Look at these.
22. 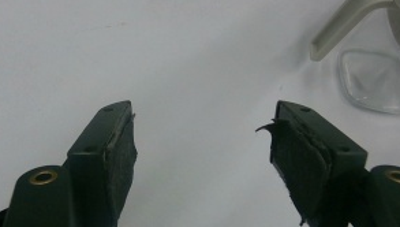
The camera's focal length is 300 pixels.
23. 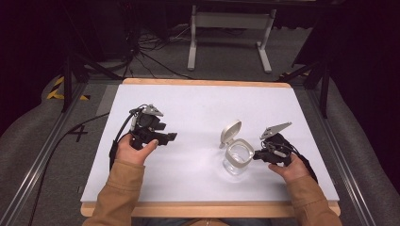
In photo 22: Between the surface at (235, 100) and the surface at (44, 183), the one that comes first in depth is the surface at (44, 183).
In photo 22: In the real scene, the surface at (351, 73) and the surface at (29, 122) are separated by twenty-nine centimetres, point to point.
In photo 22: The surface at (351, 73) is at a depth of twenty-nine centimetres.
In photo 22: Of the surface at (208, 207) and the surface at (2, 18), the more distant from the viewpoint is the surface at (2, 18).
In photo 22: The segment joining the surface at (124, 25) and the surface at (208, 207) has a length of eighteen centimetres.
